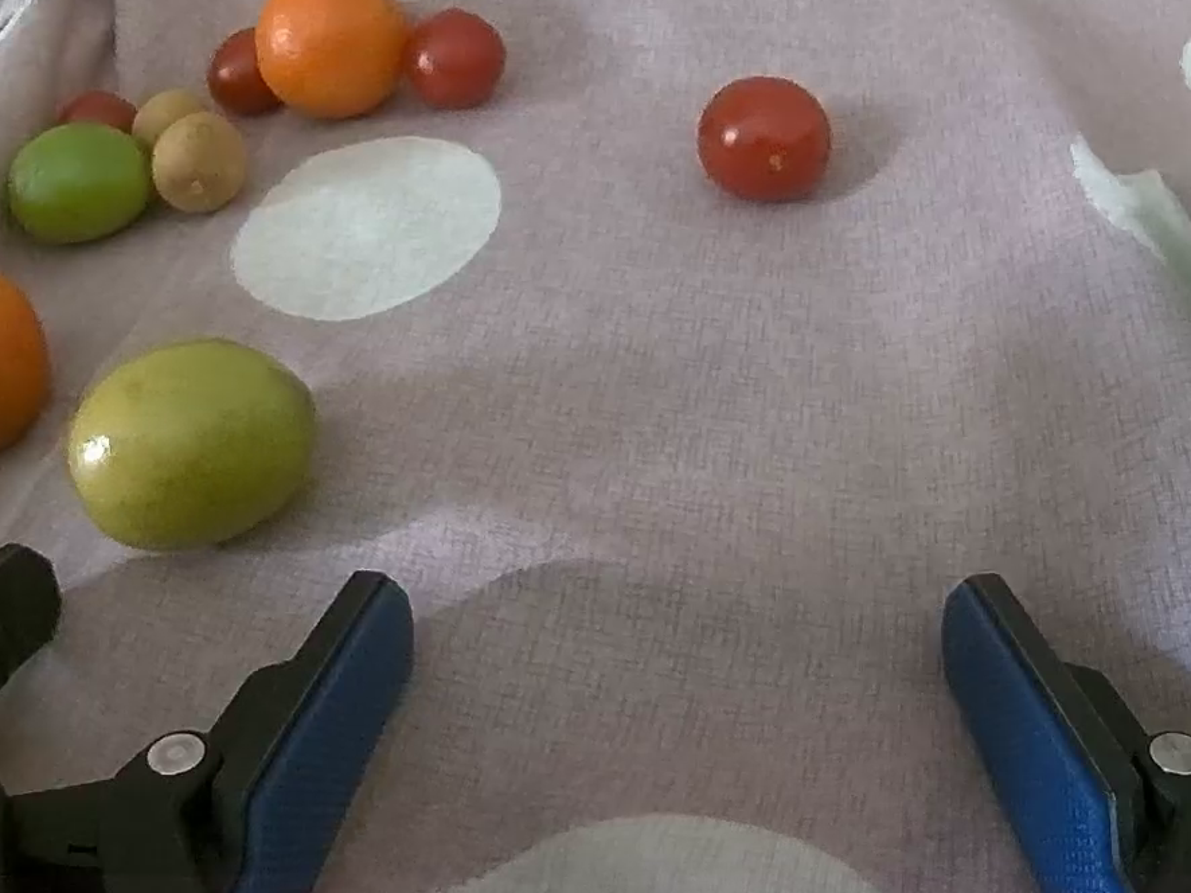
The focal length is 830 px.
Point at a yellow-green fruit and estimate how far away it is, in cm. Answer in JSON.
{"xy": [192, 444], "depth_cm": 10.6}
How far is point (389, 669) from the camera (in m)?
0.098
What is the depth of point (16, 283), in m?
0.166
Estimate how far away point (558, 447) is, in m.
0.140
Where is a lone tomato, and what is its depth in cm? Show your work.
Pixel: (764, 137)
Edges: (696, 139), (831, 139)
Apparent size = 831 − 696 = 135 px
Real size ≈ 3.0 cm
Distance = focal length × real size ÷ apparent size = 830 × 3.0 ÷ 135 = 18.4 cm
